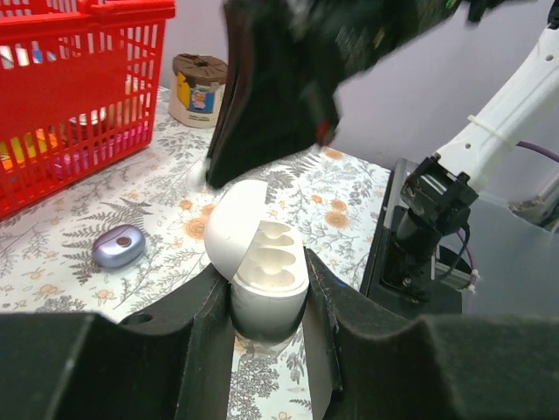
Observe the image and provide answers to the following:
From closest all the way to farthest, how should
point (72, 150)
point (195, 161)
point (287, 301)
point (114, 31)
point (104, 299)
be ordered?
point (287, 301)
point (104, 299)
point (114, 31)
point (72, 150)
point (195, 161)

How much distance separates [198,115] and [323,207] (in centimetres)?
31.8

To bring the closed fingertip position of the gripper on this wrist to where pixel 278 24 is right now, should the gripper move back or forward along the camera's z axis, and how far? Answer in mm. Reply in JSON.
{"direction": "forward", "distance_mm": 30}

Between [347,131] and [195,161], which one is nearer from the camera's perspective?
[195,161]

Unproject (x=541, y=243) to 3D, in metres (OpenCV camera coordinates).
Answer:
(0.497, 0.056, 0.624)

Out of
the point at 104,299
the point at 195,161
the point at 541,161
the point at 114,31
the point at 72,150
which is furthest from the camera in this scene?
the point at 541,161

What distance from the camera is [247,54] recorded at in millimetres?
190

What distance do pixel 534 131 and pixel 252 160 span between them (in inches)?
25.07

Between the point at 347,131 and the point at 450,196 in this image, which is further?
the point at 347,131

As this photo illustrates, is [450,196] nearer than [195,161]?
Yes

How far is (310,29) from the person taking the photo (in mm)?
183

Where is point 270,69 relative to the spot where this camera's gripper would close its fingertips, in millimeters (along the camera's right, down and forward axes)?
(0, -100, 45)

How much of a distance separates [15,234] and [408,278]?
516 mm

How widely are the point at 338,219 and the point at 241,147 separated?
0.357 m

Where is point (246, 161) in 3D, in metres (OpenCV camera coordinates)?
(-0.019, -0.037, 0.247)

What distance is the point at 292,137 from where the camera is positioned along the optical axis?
239 mm

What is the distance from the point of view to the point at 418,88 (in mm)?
668

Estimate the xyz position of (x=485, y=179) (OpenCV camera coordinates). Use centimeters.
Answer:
(26.6, -4.2, 42.5)

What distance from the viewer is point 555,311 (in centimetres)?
49.6

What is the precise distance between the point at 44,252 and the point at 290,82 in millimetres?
373

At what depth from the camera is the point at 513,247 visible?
0.598 metres

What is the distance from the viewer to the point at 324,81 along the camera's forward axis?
206 millimetres

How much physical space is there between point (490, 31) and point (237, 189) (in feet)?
2.214

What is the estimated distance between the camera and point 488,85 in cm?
62.4

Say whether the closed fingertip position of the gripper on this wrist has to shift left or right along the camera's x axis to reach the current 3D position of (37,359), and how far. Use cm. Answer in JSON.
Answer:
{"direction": "left", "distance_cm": 2.0}

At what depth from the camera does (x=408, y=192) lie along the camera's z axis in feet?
1.537

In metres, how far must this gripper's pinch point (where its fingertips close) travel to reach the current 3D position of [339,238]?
0.394
